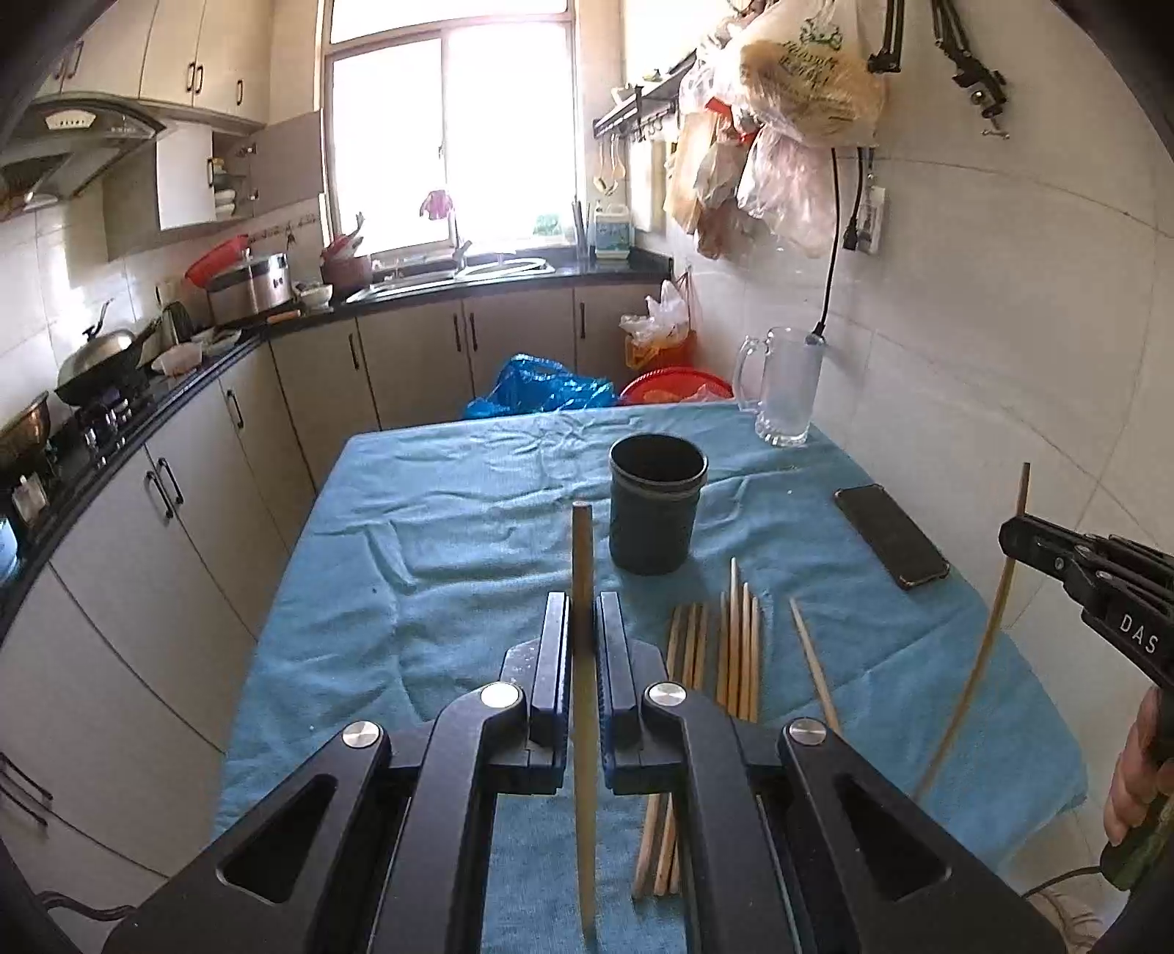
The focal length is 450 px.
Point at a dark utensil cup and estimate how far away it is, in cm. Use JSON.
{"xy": [657, 503], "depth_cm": 35.2}
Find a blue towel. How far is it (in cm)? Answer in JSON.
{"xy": [456, 558], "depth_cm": 41.5}
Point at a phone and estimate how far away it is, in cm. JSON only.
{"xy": [891, 536], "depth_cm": 41.4}
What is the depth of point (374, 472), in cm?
54.2
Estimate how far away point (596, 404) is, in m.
0.837
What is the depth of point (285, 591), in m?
0.367
